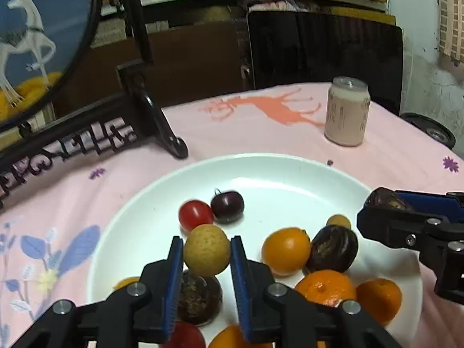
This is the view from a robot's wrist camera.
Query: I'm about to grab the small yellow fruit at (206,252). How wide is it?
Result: 2.2 cm
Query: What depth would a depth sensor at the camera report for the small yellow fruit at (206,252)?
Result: 10.8 cm
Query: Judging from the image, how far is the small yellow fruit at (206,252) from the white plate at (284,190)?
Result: 16.2 cm
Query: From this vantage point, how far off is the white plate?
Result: 24.6 cm
